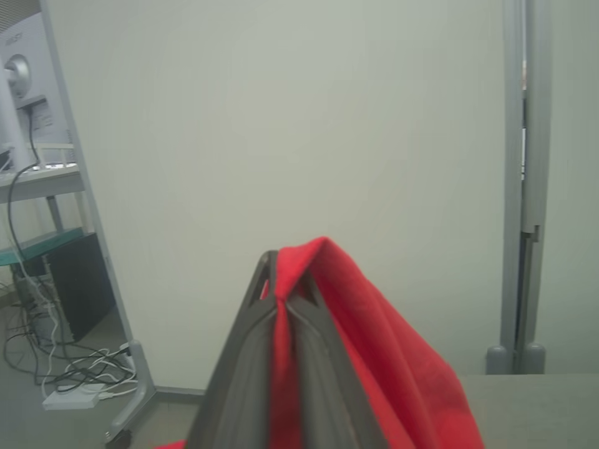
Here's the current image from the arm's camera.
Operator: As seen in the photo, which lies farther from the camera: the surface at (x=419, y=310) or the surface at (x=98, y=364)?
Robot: surface at (x=98, y=364)
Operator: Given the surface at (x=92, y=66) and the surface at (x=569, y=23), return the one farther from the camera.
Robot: surface at (x=92, y=66)
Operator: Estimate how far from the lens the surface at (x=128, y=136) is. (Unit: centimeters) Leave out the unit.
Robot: 73.2
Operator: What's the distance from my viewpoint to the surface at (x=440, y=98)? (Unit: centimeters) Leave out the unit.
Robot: 58.9
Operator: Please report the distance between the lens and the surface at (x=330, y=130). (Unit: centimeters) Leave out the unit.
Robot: 64.0
